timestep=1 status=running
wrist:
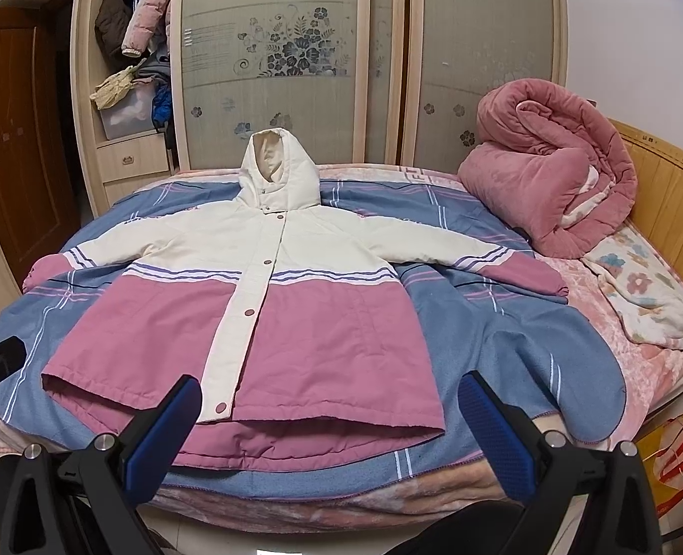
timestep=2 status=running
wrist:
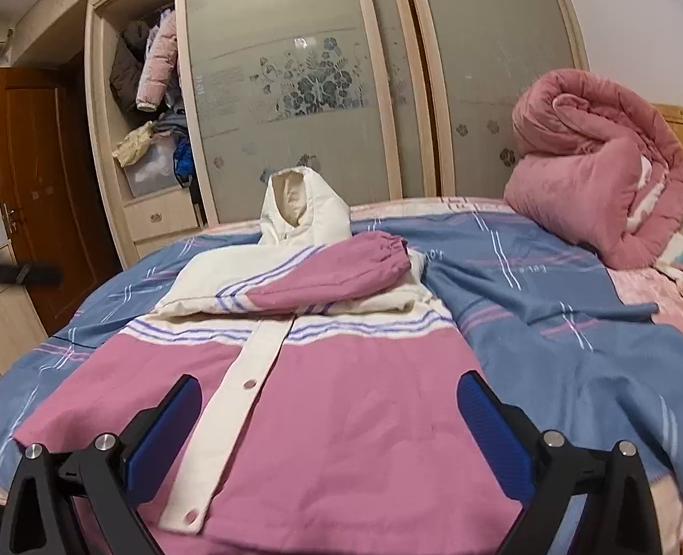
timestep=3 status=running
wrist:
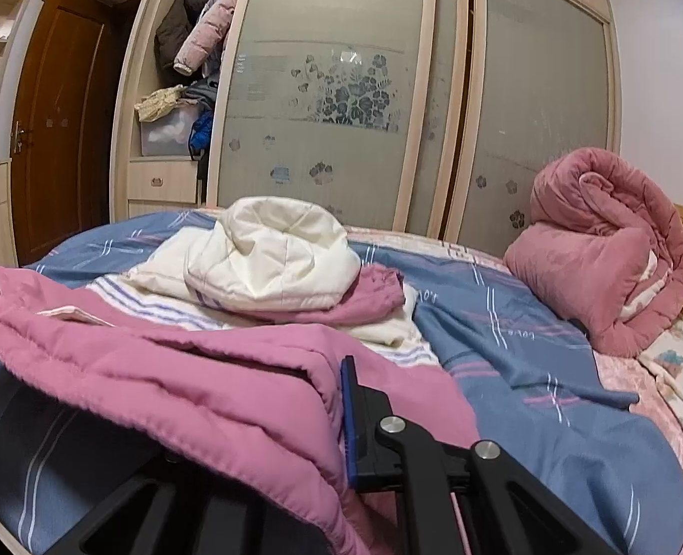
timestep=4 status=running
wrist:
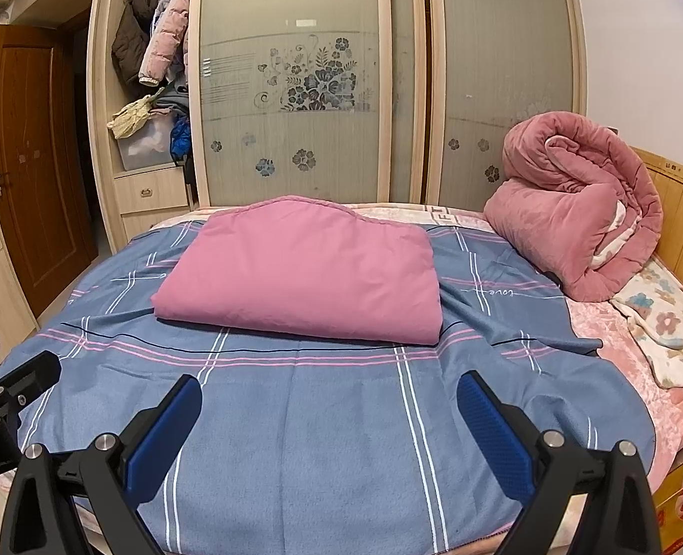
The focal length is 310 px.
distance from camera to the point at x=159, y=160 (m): 1.21
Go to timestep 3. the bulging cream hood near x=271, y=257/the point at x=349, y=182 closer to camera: bulging cream hood near x=271, y=257
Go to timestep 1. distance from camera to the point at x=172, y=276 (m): 0.51
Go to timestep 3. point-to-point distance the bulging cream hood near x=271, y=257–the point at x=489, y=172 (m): 1.05
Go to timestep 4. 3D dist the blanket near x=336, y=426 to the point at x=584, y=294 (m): 0.73
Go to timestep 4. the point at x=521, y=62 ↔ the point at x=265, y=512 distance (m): 1.69
